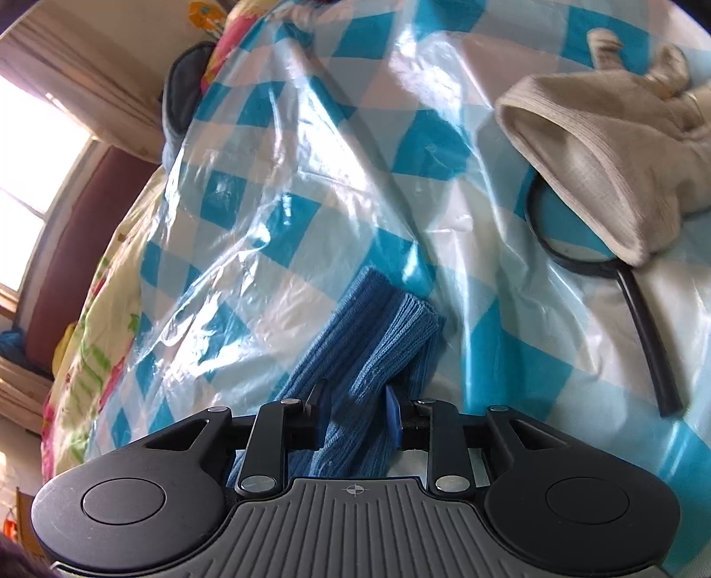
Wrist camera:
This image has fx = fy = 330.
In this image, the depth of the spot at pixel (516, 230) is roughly 13.5 centimetres.
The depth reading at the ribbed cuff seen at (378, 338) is 14.2 centimetres.
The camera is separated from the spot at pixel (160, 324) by 34.9 centimetres.
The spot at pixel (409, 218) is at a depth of 18.2 centimetres.
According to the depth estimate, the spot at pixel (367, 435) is 13.1 centimetres from the camera.
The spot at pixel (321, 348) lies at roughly 14.4 centimetres from the camera.
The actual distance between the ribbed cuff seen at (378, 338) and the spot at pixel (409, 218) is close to 7.7 centimetres.
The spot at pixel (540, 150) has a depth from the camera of 11.8 centimetres.
